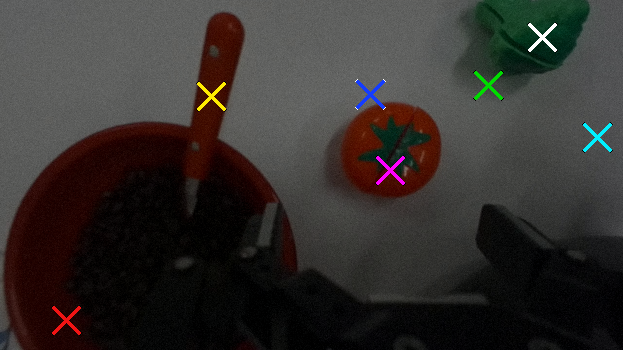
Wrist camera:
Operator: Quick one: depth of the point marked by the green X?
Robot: 244 mm
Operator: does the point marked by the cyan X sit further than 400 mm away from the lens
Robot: No
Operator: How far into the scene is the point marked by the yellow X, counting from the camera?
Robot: 173 mm
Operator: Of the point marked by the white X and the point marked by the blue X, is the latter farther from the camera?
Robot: Yes
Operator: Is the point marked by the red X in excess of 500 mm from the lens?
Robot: No
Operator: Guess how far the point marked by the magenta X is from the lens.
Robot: 197 mm
